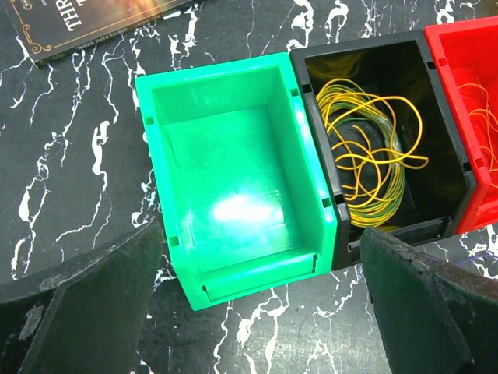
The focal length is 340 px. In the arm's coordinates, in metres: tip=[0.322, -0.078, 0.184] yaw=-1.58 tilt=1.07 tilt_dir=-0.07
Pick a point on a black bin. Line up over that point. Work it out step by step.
Black bin: pixel (384, 54)
Where the gripper would land: (239, 243)
Gap right in the image ≈ 0.122 m
Gap up in the image ≈ 0.163 m
Image right, in the arm's axes = (cos(yaw), sin(yaw)) = (cos(-1.58), sin(-1.58)) = (-0.009, -1.000)
Image up, in the arm's axes = (-sin(yaw), cos(yaw)) = (1.000, -0.009)
Move = gap right × image right + gap up × image up = 0.122 × (-0.009, -1.000) + 0.163 × (1.000, -0.009) = (0.162, -0.123) m
New position = tip + move = (0.322, -0.078) + (0.162, -0.123) = (0.484, -0.201) m
Length of the move = √(0.162² + (-0.123)²) = 0.203 m
Lined up to begin with (within 0.02 m)? 0.203 ≥ 0.02, so no
